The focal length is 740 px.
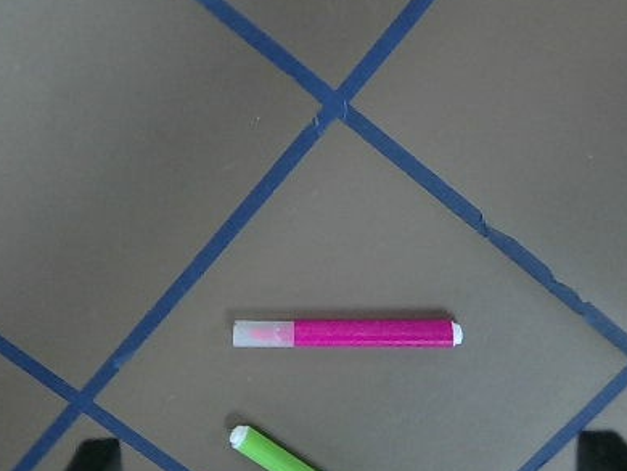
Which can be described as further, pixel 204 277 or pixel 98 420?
pixel 98 420

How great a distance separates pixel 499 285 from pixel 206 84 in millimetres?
202

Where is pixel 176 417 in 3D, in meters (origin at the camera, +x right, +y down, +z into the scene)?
(-0.084, 0.110, 0.462)

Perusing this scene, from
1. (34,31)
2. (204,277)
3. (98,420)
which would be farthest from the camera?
(98,420)

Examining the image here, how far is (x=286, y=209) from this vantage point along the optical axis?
1.383 ft

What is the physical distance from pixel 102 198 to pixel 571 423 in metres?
0.309

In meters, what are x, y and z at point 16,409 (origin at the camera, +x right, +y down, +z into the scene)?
(-0.182, 0.106, 0.460)

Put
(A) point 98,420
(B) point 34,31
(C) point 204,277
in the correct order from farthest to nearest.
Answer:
(A) point 98,420, (C) point 204,277, (B) point 34,31

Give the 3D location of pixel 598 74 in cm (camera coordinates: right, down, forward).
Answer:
(15.3, -8.7, 39.8)

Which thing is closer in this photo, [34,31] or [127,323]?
[34,31]

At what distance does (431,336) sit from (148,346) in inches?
6.56

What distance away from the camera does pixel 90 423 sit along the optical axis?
46.4 centimetres

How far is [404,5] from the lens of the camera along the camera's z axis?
0.387 metres

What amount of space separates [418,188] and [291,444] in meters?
0.177

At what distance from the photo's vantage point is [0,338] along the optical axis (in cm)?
44.6

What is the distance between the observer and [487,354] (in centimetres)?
44.9

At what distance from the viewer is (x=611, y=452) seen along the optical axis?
138 millimetres

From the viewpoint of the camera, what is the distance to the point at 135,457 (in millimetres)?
471

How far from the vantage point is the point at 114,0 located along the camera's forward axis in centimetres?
38.6

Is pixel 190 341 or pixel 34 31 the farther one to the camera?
pixel 190 341

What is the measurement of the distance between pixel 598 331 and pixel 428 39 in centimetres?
19.9

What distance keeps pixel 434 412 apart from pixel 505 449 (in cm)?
5.0

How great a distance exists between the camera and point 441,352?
448 mm
